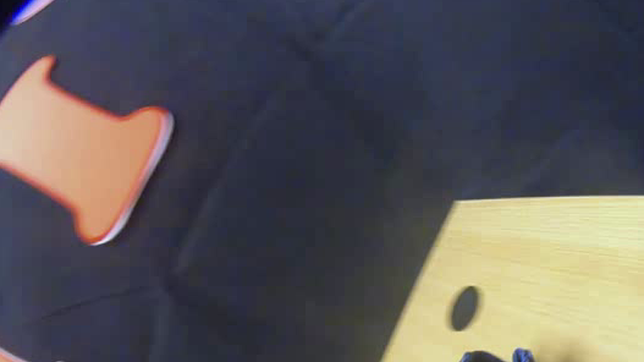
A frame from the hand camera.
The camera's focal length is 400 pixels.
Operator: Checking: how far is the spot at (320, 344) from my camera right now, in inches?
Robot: about 19.2in
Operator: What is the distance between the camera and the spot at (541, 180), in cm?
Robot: about 52.4cm
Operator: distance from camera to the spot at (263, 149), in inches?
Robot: about 19.9in
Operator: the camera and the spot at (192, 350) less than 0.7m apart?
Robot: yep
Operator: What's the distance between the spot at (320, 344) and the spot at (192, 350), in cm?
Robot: about 17.9cm
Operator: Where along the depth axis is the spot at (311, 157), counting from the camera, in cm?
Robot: about 51.8cm
